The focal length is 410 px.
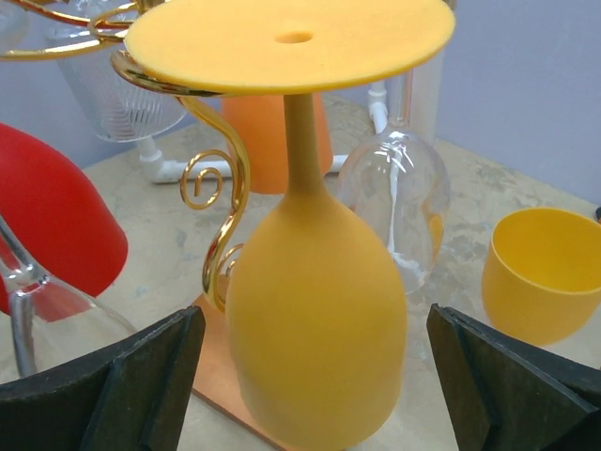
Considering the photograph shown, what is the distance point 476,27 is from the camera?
555 mm

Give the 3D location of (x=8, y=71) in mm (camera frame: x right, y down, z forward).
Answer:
(-427, -225, 618)

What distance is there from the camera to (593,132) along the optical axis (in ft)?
1.62

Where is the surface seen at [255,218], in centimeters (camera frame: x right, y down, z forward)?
(-6.2, -1.0, 57.3)

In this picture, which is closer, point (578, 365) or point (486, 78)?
point (578, 365)

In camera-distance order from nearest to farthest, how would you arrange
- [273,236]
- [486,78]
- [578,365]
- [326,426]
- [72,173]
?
[578,365]
[273,236]
[326,426]
[72,173]
[486,78]

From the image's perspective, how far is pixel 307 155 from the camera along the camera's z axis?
11.9cm

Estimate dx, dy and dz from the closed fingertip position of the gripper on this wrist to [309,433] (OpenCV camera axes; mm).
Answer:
(-3, 55, 14)

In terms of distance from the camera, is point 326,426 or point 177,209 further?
point 177,209

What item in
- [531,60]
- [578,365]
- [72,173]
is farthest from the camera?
[531,60]

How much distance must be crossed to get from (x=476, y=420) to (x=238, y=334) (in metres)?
0.08

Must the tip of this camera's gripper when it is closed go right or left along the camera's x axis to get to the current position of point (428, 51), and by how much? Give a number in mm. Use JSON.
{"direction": "right", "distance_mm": 19}

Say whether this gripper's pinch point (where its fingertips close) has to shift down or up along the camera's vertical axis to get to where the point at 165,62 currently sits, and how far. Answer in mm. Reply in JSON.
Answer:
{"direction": "up", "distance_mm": 61}

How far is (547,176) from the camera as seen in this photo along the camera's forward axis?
0.57 metres

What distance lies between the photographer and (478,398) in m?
0.10

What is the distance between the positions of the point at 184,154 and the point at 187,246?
9.31 inches

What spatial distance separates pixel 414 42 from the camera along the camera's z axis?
82mm

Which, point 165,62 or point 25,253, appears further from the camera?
point 25,253

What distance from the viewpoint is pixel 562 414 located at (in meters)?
0.07

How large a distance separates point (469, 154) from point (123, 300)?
542 millimetres

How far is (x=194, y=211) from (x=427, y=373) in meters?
0.39

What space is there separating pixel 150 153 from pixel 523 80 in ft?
1.77

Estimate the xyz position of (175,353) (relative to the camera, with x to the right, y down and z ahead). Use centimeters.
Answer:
(-3.6, 3.7, 11.9)

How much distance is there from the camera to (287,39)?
0.314 feet

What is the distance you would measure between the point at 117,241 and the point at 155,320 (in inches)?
8.75

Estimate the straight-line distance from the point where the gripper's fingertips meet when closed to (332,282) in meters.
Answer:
0.02

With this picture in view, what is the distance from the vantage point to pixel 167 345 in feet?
0.37
